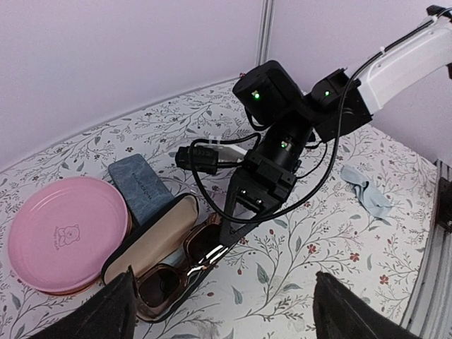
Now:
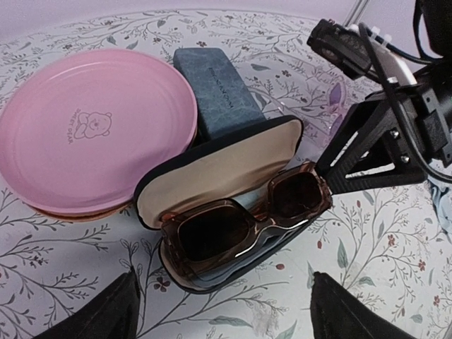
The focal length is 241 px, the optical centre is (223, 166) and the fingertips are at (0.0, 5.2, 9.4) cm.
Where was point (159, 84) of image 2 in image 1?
[102, 196]
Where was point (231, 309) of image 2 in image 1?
[181, 329]
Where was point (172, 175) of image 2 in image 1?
[122, 257]
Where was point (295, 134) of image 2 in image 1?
[193, 202]
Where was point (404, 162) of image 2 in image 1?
[259, 203]
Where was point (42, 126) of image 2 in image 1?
[36, 242]
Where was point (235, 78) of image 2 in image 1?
[151, 175]
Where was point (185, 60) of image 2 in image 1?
[115, 173]
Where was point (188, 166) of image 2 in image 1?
[130, 248]
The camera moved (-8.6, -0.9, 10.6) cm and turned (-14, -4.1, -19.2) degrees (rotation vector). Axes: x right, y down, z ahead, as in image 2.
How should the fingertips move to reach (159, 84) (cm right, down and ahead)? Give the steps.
Match in image 1: (102, 196)
Lens distortion: too large to triangulate
Depth by eye ≈ 23.8 cm
Right of the camera ≈ -6.8 cm
Down from the camera ≈ -8.6 cm
Offset = (right, down, depth) − fingertips = (-6.8, -8.6, 23.8) − (0.0, 5.2, 9.4) = (-6.8, -13.8, 14.4) cm
Between the fingers? no
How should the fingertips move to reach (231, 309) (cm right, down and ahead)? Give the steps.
Match in image 1: (181, 329)
Lens distortion: too large to triangulate
Depth by eye ≈ 16.8 cm
Right of the camera ≈ 0.6 cm
Down from the camera ≈ 11.4 cm
Offset = (right, down, depth) − fingertips = (0.6, 11.4, 16.8) − (0.0, 5.2, 9.4) = (0.6, 6.2, 7.4) cm
Between the fingers? no
